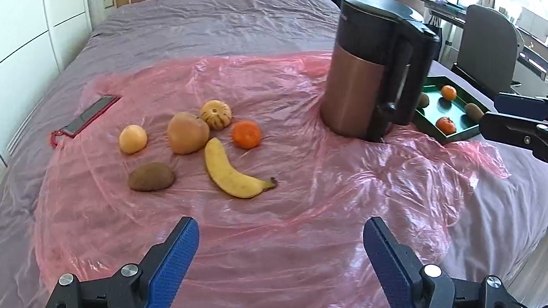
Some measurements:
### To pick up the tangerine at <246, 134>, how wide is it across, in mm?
50 mm wide.

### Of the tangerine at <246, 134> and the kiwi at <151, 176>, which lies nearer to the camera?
The kiwi sits closer.

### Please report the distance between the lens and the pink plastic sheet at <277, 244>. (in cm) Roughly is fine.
25 cm.

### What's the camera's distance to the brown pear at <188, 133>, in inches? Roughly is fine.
14 in.

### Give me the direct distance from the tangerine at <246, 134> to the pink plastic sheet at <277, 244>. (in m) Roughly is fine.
Around 0.18 m.

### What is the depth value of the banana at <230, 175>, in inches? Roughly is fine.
Close to 12 in.

